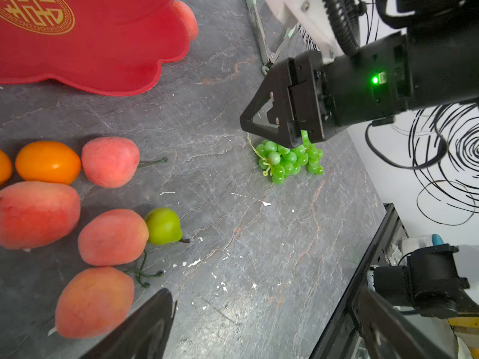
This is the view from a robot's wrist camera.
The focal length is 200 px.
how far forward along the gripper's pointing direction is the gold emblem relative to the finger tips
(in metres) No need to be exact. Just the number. 0.17
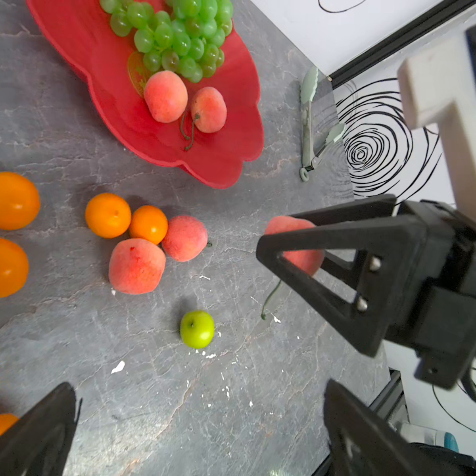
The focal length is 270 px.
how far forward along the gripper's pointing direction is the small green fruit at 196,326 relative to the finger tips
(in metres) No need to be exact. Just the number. 0.11
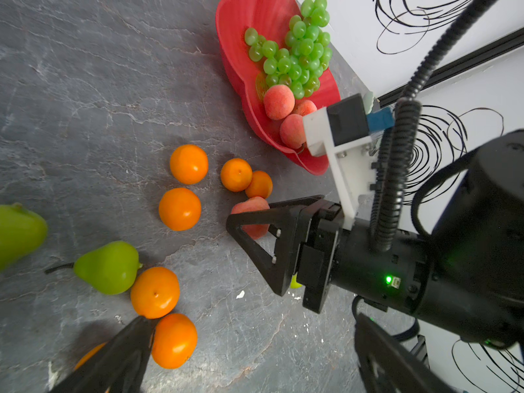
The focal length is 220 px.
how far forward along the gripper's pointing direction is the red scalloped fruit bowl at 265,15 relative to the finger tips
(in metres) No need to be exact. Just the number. 0.32
